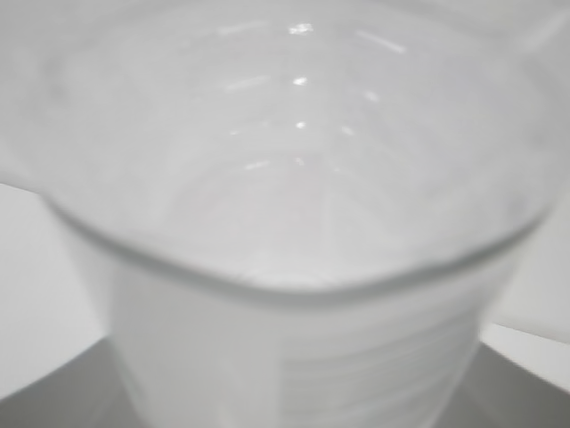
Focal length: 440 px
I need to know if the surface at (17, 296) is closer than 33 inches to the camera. Yep
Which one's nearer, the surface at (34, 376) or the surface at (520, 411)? The surface at (520, 411)
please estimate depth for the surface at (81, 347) 14.6 inches
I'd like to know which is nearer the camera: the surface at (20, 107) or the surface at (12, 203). The surface at (20, 107)
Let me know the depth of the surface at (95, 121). 11.8 inches
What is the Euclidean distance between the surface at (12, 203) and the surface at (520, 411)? 21.7 inches
